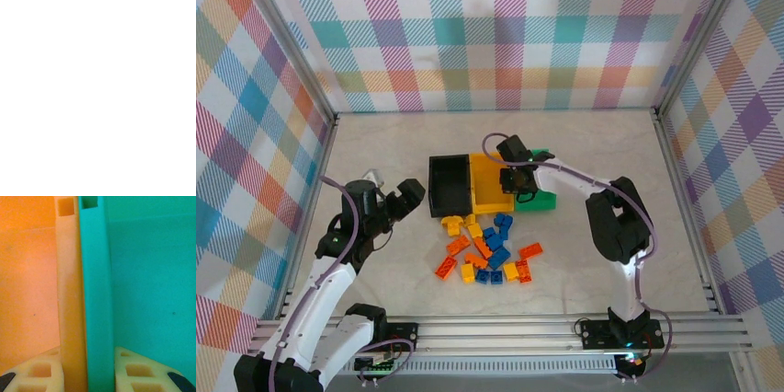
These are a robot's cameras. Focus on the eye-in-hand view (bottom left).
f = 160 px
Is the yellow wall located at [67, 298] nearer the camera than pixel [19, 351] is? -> yes
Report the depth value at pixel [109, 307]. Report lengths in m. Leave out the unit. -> 0.062
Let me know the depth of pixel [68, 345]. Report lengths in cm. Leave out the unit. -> 6.5
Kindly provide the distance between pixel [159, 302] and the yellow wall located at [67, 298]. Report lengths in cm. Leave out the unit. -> 9.0
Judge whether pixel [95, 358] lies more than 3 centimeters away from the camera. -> yes
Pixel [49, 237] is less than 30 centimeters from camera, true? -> yes
